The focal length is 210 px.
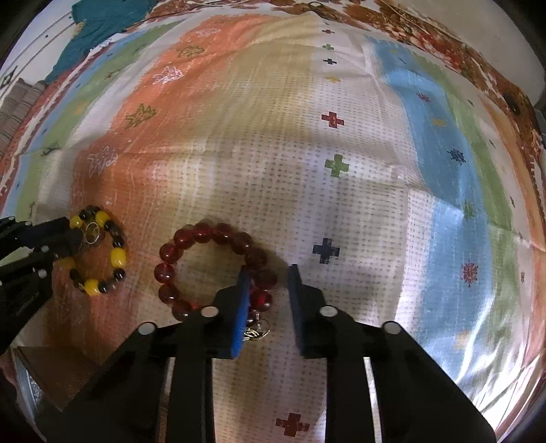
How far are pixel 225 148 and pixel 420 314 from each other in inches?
7.06

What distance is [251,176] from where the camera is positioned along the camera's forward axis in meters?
0.134

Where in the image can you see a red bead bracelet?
(211, 268)

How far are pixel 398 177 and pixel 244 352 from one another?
153 millimetres

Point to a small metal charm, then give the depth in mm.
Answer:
(255, 333), 108 mm

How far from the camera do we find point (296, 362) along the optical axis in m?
0.100

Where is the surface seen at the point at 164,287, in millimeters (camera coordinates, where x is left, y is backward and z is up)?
(66, -112, -40)

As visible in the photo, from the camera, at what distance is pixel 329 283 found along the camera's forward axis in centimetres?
11.7

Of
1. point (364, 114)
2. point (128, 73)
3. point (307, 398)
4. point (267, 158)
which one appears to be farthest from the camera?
point (128, 73)

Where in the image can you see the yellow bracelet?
(98, 251)

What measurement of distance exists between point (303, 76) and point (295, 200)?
14.3 centimetres

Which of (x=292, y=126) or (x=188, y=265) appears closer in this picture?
(x=188, y=265)

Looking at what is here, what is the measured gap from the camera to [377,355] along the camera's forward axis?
57 millimetres

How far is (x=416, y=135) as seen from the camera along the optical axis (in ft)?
0.520

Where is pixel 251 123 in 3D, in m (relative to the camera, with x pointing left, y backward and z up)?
(0.016, -0.146, 0.075)

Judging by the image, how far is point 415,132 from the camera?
0.524 feet

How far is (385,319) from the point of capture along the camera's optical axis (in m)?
0.108

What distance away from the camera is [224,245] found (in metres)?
0.125

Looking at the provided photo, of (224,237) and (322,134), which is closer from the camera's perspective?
(224,237)

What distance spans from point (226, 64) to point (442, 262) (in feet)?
0.944
